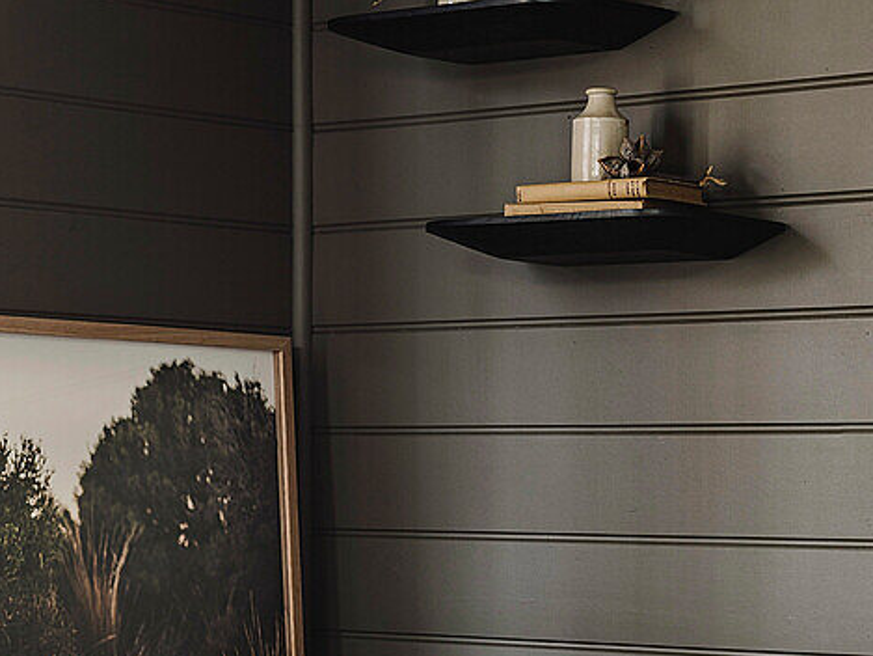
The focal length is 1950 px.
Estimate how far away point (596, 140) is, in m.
2.646
